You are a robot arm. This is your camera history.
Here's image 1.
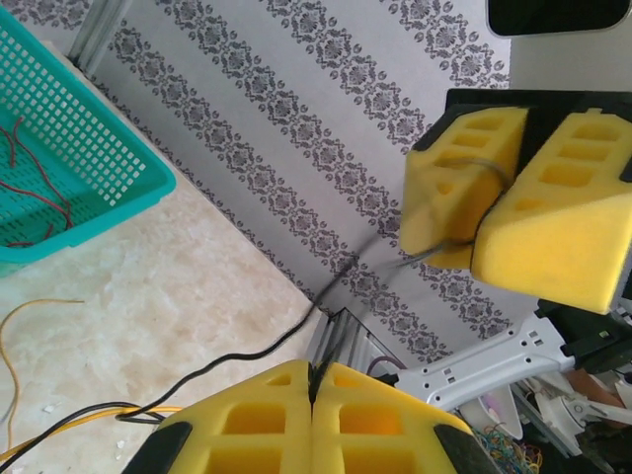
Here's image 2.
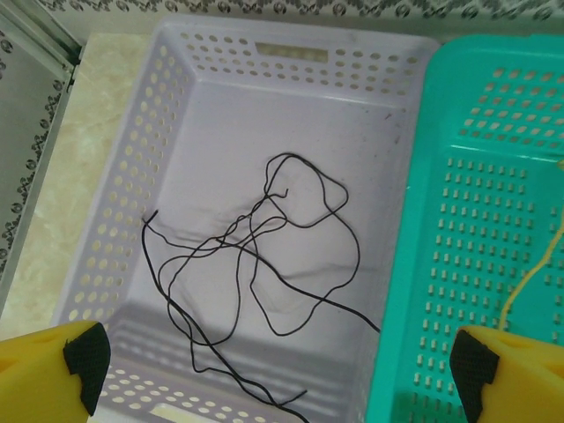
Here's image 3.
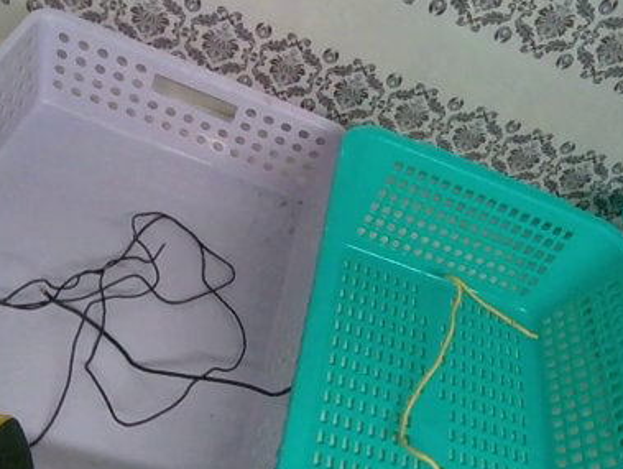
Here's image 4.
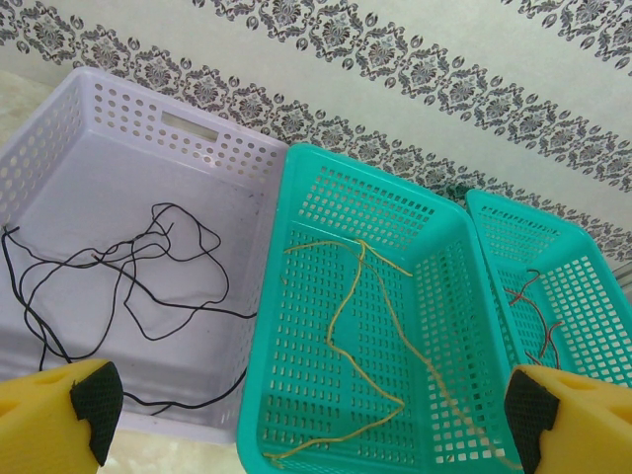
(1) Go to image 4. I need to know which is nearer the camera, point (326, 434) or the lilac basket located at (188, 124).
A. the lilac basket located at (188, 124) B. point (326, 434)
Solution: B
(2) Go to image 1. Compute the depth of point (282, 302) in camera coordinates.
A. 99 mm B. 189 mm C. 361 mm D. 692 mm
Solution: D
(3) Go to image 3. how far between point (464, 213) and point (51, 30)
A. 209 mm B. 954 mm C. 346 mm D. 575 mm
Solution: C
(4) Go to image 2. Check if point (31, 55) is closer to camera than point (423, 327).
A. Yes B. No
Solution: B
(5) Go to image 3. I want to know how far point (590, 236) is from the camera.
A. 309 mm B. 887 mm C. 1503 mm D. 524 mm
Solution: D
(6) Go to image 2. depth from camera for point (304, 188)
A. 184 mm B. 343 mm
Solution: B
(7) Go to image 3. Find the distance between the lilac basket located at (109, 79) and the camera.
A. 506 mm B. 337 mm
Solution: A
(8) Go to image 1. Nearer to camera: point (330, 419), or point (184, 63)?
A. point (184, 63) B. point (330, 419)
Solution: B
